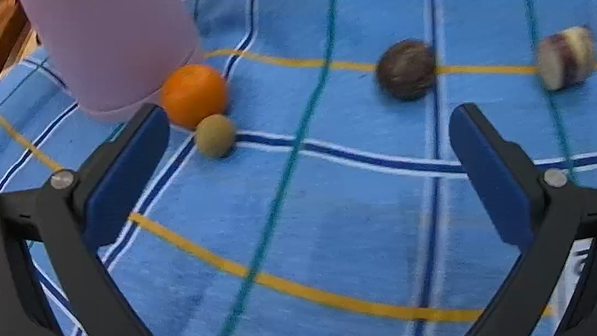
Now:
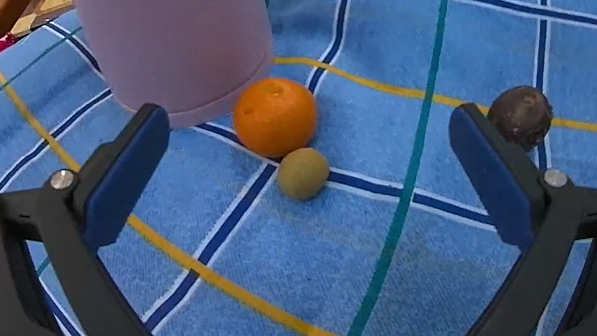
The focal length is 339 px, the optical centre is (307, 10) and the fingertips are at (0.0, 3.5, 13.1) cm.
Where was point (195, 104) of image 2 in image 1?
[137, 98]
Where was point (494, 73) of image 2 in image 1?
[386, 36]
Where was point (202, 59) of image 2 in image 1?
[136, 60]
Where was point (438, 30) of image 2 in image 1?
[331, 6]
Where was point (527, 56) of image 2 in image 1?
[417, 15]
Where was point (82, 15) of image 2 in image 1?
[47, 46]
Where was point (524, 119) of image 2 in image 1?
[405, 69]
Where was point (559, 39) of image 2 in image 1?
out of view
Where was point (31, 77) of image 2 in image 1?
[13, 103]
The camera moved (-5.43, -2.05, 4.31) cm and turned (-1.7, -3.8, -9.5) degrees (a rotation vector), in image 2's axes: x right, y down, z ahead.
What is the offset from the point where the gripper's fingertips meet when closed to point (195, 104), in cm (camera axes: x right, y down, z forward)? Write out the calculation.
In image 1: (137, 98)
Lens distortion: noticeable, but triangulation still works here
Corrected for the turn = (137, 98) rotated by (1.7, 3.8, 9.5) degrees = (154, 59)
Disparity in y = 59 − 104 = -45 px
Pixels from centre = 59 − 10 = 49 px
Depth = (focal length × move down − pixels from centre × move ahead) / disparity = (339 × (-2.05) − 49 × 4.31) / (-45) = (-694.95 − 211.19) / (-45) = -906.14 / (-45) = 20.1 cm
Right of the camera ≈ -7.1 cm
Down from the camera ≈ 6.0 cm
Offset = (right, down, depth) − fingertips = (-7.1, 6.0, 20.1) − (0.0, 3.5, 13.1) = (-7.1, 2.5, 7.0) cm
Would the fingertips close on that exact spot? no
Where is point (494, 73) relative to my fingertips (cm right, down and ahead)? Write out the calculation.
In image 1: (386, 36)
Lens distortion: too large to triangulate
Depth by eye ≈ 20.1 cm
Right of the camera ≈ 12.6 cm
Down from the camera ≈ 4.3 cm
Offset = (right, down, depth) − fingertips = (12.6, 4.3, 20.1) − (0.0, 3.5, 13.1) = (12.6, 0.8, 7.0) cm
Would the fingertips close on that exact spot? no
